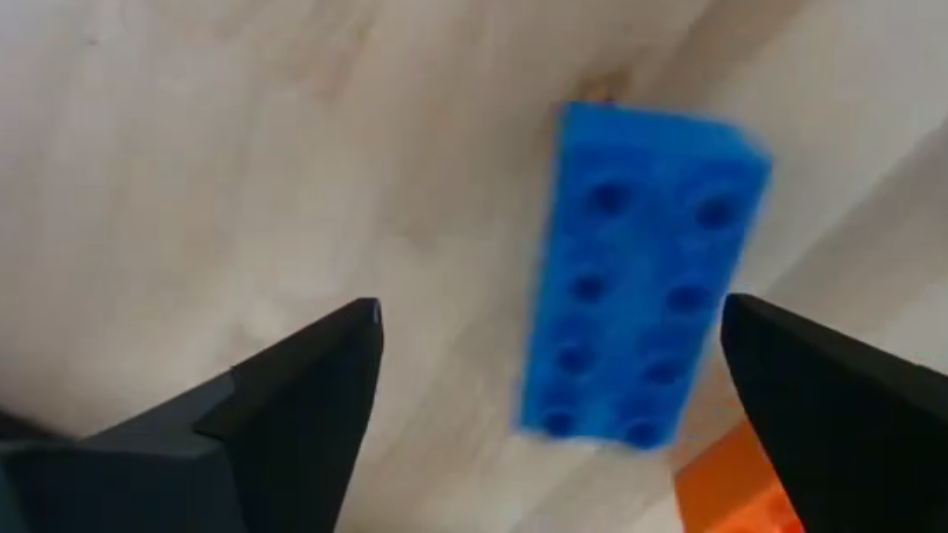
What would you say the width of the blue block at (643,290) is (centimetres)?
3.2 cm.
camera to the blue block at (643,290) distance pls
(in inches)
3.8 in.
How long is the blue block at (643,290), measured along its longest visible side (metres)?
0.066 m.
